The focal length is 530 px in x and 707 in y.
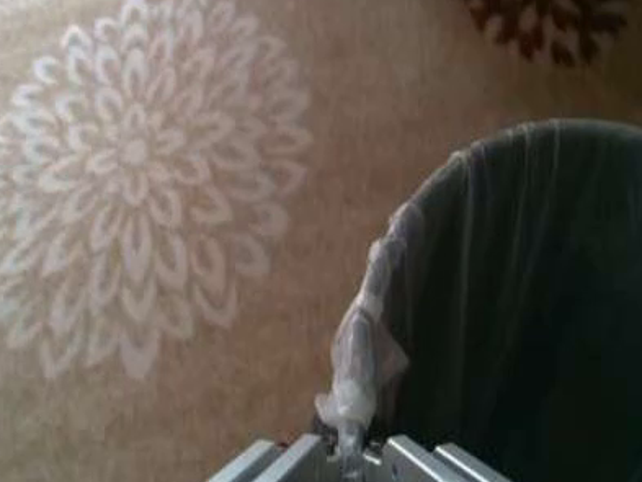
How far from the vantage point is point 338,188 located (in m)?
0.646

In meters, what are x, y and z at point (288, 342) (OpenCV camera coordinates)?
(-0.035, 0.080, 0.563)

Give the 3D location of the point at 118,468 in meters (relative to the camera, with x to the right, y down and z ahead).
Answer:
(-0.205, 0.172, 0.531)

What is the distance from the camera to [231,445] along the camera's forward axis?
520 mm

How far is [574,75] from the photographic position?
0.685 m

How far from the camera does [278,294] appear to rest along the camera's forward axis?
587 mm

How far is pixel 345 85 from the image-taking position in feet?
2.311

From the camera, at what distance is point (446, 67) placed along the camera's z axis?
70.8cm

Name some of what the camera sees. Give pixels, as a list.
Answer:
- trash bin (624, 345)

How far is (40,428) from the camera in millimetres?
553

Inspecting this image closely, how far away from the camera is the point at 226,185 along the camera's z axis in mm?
656
